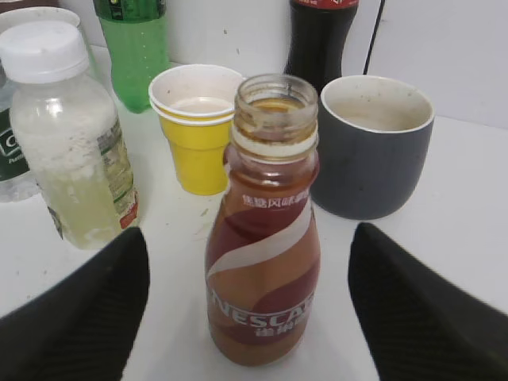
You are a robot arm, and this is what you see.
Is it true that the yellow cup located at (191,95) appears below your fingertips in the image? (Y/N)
N.

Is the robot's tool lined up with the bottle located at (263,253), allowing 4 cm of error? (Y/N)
Y

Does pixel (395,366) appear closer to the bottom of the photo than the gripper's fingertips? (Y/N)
Y.

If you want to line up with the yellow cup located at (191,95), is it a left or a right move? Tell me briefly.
I'd say left.

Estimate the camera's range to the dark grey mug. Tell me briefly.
Depth: 31.0 cm.

